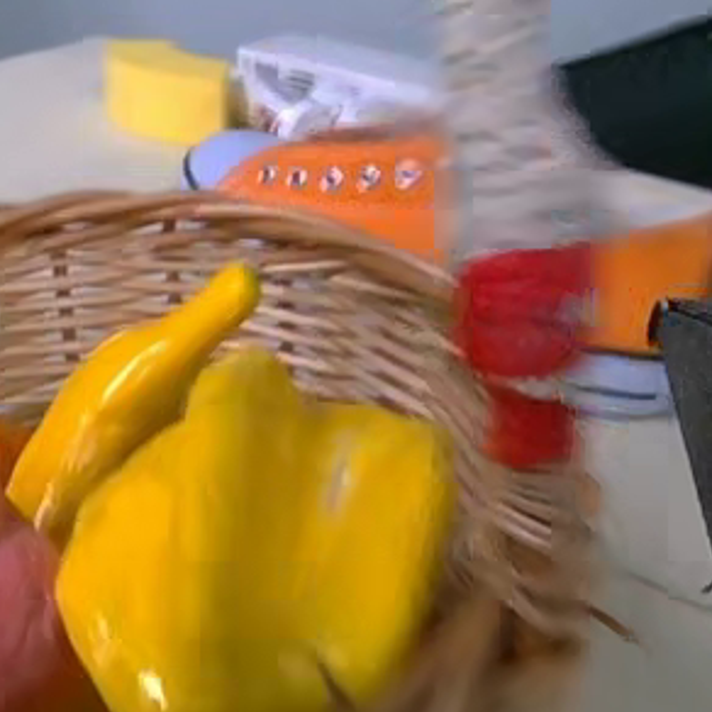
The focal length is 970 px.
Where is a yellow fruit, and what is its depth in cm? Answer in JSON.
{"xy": [254, 569], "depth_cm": 15.5}
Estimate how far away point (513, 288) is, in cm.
13.7
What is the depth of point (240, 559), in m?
0.155
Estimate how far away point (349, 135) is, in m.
0.448
